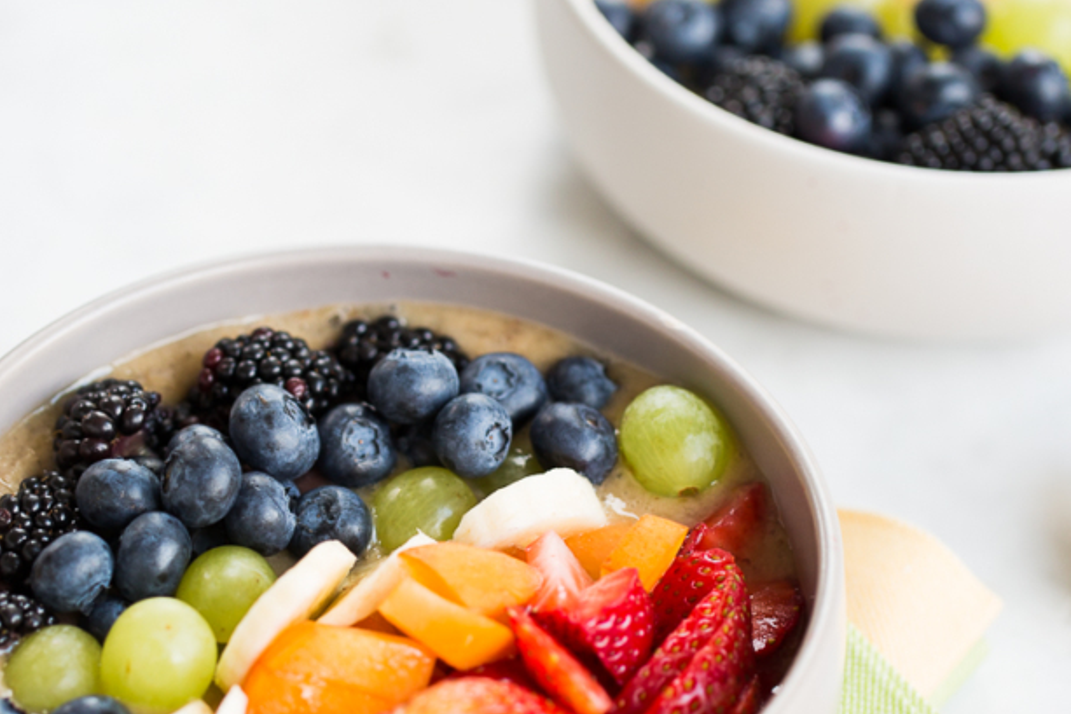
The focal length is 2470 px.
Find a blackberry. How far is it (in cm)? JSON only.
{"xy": [262, 367], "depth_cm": 39.5}
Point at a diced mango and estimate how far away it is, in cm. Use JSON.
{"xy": [334, 676], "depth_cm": 35.1}
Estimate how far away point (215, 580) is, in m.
0.370
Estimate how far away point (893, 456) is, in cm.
46.9
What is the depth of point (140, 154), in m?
0.530
